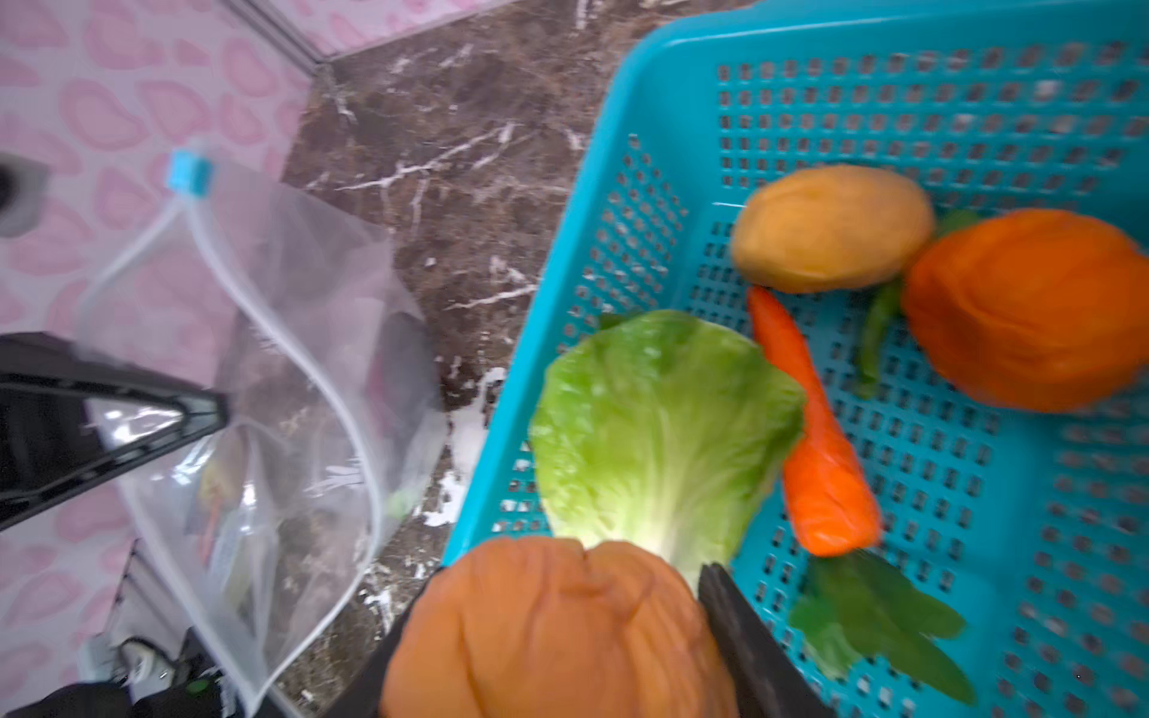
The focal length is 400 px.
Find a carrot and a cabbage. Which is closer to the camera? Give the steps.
Carrot: at (832, 504), depth ≈ 19.6 cm
Cabbage: at (668, 417), depth ≈ 17.3 cm
Comparison: 17.3 < 19.6
Closer to the camera: cabbage
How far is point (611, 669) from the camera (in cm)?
6.7
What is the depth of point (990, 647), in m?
0.181
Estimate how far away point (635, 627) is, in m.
0.074
